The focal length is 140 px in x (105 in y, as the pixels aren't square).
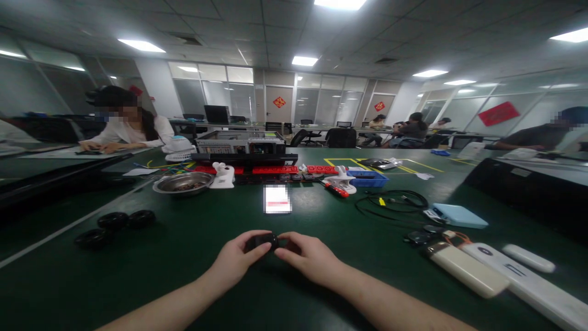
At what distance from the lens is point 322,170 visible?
0.632 m

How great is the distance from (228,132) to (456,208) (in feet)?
4.044

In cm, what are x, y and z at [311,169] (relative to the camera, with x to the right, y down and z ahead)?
(8.9, 0.9, 63.2)

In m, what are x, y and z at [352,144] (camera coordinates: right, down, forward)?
(0.787, -0.407, 1.867)

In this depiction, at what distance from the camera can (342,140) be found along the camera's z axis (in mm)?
1876

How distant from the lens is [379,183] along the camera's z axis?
0.584 metres

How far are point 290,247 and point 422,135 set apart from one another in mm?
4392

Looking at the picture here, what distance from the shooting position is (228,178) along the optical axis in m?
0.545

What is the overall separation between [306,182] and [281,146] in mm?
255

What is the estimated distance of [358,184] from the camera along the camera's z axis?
22.84 inches

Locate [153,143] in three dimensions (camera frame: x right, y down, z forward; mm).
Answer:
(-1004, -231, 1041)

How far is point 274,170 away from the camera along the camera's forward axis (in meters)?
0.613

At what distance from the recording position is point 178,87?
4469 millimetres

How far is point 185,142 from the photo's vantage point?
2.570ft

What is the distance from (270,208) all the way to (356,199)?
29.3 centimetres

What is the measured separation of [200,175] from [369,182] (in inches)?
25.55

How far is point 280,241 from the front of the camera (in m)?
0.273
